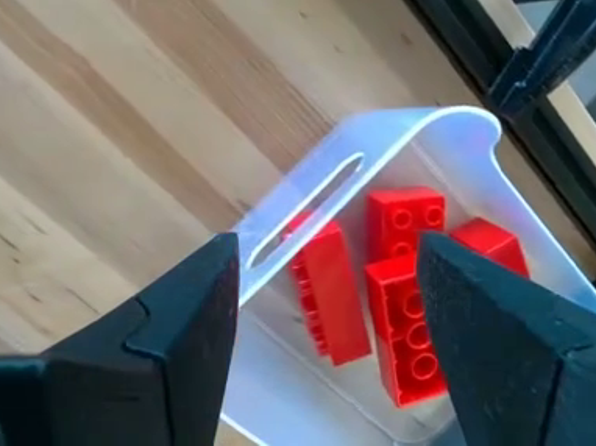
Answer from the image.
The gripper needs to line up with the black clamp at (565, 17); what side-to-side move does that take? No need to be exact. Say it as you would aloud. Right one hundred fifteen millimetres
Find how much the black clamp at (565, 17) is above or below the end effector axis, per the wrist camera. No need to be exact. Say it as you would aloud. Up thirty-nine millimetres
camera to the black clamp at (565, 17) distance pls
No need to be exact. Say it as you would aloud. Two hundred twenty-eight millimetres
